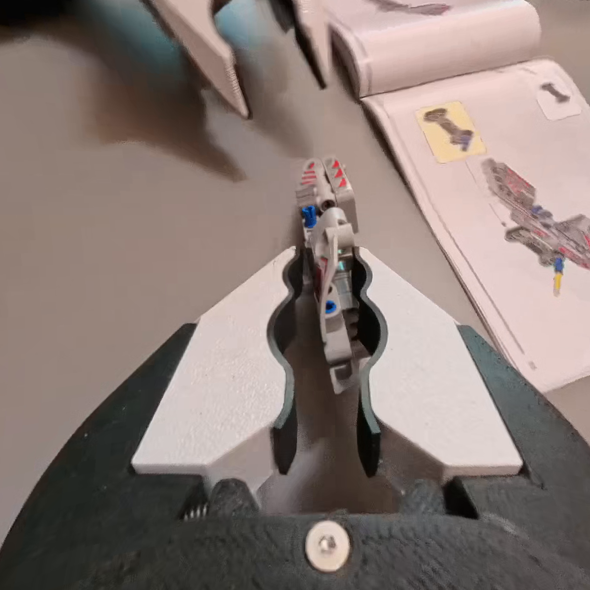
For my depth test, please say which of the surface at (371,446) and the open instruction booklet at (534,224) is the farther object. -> open instruction booklet at (534,224)
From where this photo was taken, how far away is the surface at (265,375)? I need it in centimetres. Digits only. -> 8
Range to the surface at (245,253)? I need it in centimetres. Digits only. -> 19
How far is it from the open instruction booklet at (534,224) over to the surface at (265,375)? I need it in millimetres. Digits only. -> 178
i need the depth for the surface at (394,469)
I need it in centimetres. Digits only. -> 7
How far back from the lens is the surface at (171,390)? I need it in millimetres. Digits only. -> 79
